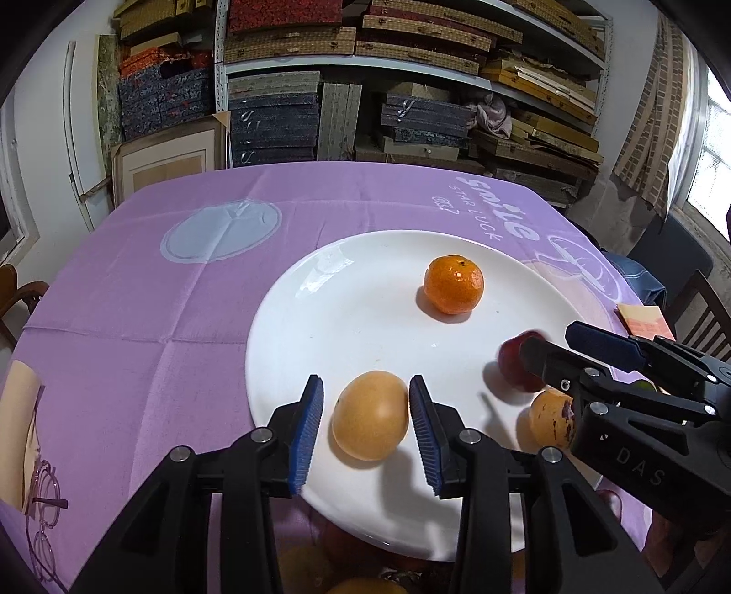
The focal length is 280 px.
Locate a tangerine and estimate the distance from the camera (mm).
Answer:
[453, 284], 198 mm

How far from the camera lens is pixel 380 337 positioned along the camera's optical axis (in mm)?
201

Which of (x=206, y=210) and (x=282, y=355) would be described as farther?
(x=206, y=210)

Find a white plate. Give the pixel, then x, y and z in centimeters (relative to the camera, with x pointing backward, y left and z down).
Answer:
(357, 320), at (-20.9, 0.8, 0.6)

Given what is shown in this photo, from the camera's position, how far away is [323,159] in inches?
44.72

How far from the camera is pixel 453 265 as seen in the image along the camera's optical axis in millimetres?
200

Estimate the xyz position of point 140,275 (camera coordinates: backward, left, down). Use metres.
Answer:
(-0.239, 0.257, -0.041)

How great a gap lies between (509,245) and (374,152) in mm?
1006

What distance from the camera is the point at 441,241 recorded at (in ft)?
0.842

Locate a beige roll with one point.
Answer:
(18, 421)

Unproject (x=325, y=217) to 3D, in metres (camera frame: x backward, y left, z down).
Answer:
(-0.336, 0.053, -0.118)

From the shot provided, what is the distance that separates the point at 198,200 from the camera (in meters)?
0.369

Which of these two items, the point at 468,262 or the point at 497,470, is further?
the point at 468,262

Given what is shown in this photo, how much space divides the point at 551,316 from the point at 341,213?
10.80 inches

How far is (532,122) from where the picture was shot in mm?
956

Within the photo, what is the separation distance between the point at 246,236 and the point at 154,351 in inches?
6.84

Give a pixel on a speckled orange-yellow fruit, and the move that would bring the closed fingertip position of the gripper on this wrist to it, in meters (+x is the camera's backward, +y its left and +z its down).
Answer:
(548, 418), offset (0.005, -0.102, 0.025)

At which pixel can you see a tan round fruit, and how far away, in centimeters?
[370,421], 11.6 centimeters

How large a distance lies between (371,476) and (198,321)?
18.1 centimetres

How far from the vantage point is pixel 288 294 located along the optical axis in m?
0.183

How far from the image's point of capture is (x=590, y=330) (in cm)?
13.4

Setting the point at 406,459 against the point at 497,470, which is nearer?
the point at 497,470
